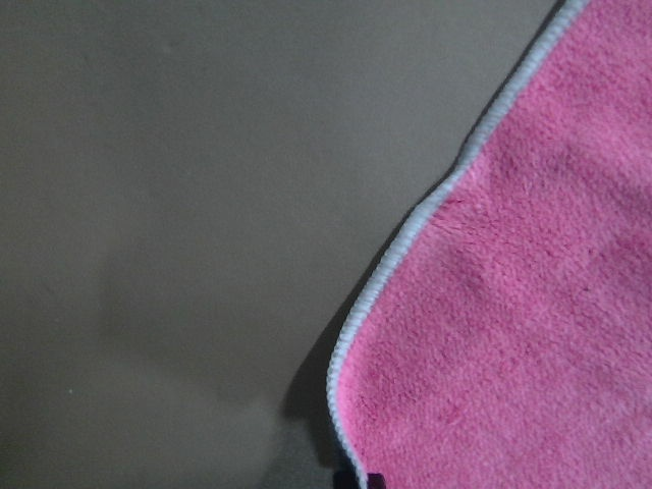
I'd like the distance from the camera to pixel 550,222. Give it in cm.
17.1 cm

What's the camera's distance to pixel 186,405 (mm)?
174 mm

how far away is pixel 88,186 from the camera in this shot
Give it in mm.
170 mm

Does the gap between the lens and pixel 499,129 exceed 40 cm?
nope

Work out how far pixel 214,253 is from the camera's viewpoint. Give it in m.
0.172 m

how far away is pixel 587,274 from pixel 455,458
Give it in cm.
8.2 cm

